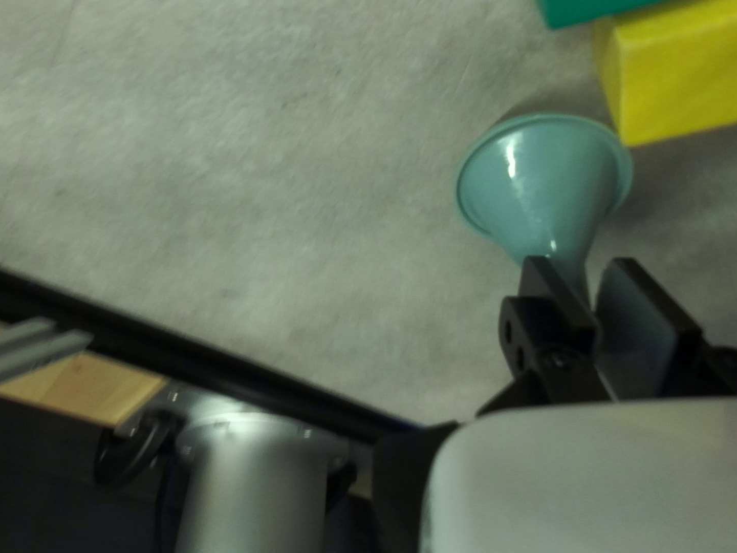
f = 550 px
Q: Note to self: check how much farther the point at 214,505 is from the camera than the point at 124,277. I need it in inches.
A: 2.8 in
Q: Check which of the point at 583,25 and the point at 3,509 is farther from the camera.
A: the point at 3,509
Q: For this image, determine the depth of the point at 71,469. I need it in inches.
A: 21.6 in
